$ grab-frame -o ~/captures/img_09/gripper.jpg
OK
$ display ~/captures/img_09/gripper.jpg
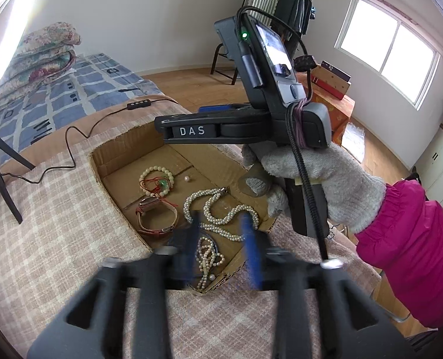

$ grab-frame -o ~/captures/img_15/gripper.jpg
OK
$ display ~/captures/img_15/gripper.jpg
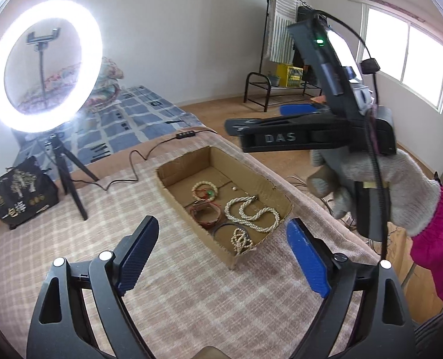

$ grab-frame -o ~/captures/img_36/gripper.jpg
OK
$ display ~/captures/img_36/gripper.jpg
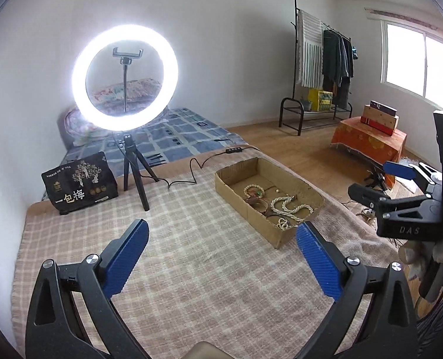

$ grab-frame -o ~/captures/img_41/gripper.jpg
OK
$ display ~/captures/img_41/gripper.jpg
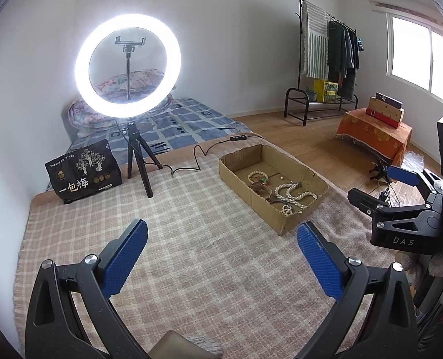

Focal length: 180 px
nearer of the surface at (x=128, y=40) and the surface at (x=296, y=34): The surface at (x=128, y=40)
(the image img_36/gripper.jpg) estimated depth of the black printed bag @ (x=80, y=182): 41.6 centimetres
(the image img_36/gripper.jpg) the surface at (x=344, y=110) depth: 227.7 centimetres
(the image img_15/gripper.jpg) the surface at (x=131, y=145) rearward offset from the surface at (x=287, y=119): 45.1 centimetres
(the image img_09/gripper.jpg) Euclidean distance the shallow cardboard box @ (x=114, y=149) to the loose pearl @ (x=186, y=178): 13.6 centimetres
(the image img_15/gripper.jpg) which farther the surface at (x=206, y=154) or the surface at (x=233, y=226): The surface at (x=206, y=154)
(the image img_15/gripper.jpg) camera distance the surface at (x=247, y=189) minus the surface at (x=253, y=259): 11.6 centimetres
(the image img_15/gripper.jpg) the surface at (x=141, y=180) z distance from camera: 43.7 centimetres
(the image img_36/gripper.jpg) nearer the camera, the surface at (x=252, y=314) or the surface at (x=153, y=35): The surface at (x=252, y=314)
